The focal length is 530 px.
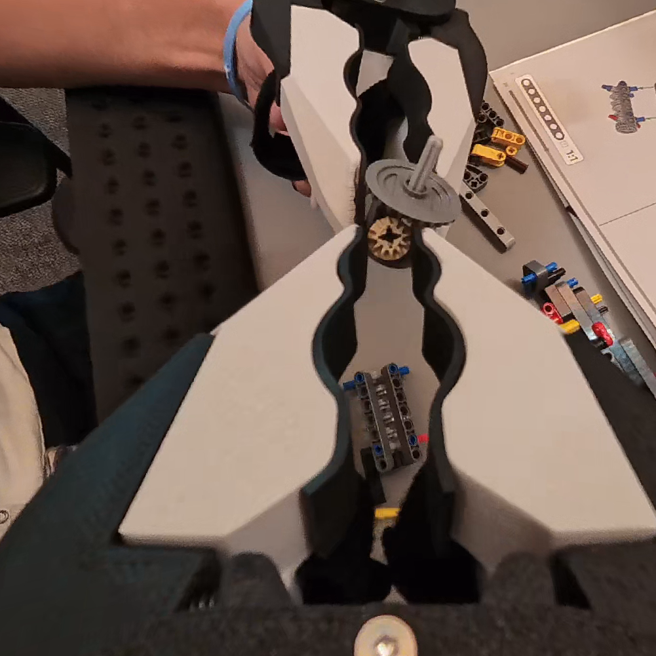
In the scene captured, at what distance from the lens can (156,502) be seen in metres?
0.07

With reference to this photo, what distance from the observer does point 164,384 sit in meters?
0.09

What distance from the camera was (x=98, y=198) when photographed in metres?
0.35

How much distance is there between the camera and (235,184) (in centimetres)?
35.1

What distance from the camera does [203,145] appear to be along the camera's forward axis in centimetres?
34.7

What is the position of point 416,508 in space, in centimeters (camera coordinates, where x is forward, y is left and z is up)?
(29.9, -5.1, -9.8)

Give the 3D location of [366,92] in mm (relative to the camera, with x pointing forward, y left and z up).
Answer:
(219, -18, 103)

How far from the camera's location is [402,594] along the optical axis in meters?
0.30

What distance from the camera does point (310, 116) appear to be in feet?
0.54

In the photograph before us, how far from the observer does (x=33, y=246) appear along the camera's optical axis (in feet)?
3.81

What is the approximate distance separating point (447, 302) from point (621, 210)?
0.28 meters

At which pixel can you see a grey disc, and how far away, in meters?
(412, 189), 0.144 meters

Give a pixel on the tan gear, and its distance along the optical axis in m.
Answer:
(389,238), 0.149 m
